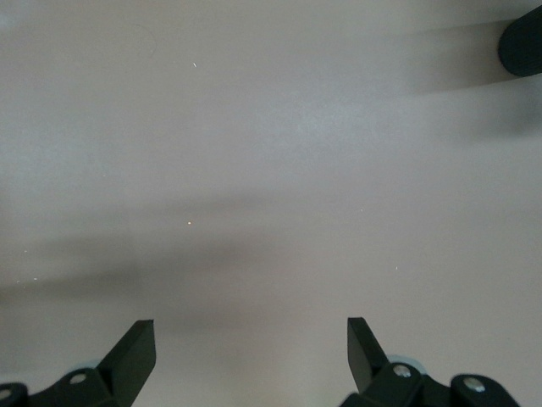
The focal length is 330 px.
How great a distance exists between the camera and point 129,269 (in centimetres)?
61.5

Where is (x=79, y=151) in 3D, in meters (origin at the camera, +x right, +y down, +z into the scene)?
(-0.346, -0.095, 0.579)

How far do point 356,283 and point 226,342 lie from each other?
276 mm

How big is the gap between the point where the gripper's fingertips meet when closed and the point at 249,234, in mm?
441

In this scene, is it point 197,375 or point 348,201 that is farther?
point 197,375

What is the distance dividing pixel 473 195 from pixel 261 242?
1.298 ft

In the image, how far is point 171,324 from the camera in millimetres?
633

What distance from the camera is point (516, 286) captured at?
2.024ft

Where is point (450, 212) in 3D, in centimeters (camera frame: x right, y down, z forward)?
(32.5, 1.4, 59.5)

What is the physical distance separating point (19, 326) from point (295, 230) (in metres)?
0.570

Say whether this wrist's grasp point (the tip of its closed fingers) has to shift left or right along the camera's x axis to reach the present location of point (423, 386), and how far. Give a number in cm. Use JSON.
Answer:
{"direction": "right", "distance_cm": 5.8}

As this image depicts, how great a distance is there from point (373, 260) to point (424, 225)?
0.375ft

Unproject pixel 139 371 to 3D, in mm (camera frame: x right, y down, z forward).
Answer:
(-57, 72, 139)

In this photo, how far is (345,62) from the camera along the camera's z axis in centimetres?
55.4

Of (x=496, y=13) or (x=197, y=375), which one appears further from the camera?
(x=197, y=375)

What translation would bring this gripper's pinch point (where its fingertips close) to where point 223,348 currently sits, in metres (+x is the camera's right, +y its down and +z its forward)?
(-0.086, 0.221, 0.477)

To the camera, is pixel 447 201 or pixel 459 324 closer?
pixel 447 201

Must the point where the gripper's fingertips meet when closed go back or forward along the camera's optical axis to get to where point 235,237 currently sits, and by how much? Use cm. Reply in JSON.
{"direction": "forward", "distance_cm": 44.0}

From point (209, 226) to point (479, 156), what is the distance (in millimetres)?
501

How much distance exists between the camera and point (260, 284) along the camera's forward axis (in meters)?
0.619

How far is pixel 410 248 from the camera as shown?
1.988ft

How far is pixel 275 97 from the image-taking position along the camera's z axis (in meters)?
0.564

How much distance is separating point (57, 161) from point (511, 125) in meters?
0.807

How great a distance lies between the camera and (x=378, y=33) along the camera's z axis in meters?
0.546

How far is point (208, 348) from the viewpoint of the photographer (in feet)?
2.104
